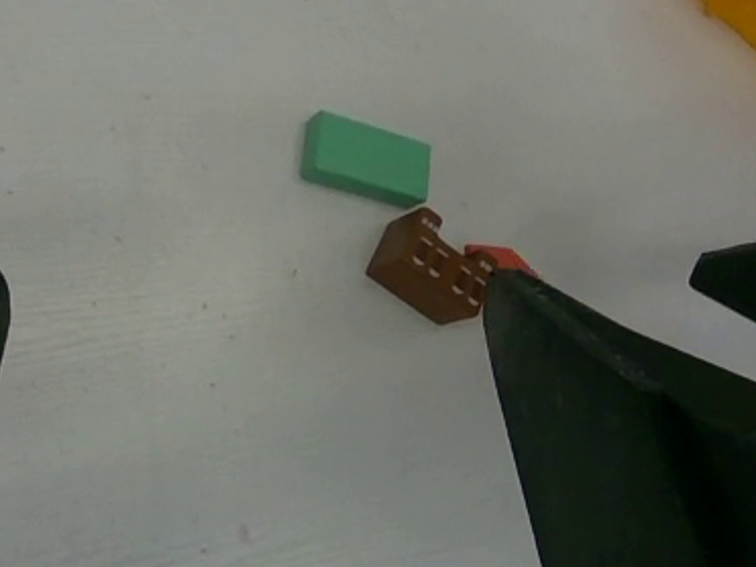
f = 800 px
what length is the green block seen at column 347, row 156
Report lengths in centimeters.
~6.2 cm
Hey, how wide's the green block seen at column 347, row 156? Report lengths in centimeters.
~3.2 cm
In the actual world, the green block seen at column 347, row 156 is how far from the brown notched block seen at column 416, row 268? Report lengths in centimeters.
~6.0 cm
